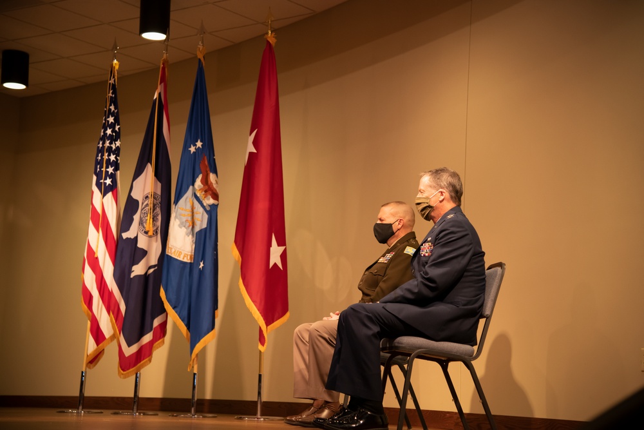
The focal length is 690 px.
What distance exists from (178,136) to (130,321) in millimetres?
2136

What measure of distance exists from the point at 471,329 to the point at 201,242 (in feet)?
7.84

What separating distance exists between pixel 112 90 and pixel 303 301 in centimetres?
223

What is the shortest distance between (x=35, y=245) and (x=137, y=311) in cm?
293

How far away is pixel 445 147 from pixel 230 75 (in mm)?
2470

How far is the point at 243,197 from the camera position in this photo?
15.5ft

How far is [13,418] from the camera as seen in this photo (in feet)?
13.3

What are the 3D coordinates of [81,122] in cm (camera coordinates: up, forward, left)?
(96, 711, 249)

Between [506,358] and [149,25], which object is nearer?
[506,358]

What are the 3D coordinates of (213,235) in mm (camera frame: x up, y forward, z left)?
(-144, 4805, 759)

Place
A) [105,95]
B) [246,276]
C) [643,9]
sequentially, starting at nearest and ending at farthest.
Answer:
[643,9]
[246,276]
[105,95]

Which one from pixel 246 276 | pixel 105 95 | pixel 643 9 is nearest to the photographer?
pixel 643 9

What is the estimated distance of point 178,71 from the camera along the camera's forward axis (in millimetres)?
6508

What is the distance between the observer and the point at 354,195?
16.1ft

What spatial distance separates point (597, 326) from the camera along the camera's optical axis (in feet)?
11.3

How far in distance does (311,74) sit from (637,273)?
117 inches

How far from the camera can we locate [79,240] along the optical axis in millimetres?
6855

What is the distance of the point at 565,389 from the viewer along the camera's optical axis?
11.5ft

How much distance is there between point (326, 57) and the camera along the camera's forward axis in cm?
533

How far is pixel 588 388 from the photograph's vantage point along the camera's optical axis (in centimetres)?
342

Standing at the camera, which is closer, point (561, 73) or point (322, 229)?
point (561, 73)

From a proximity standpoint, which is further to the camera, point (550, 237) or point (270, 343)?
point (270, 343)

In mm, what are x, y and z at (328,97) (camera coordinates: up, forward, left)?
(896, 5254, -52)
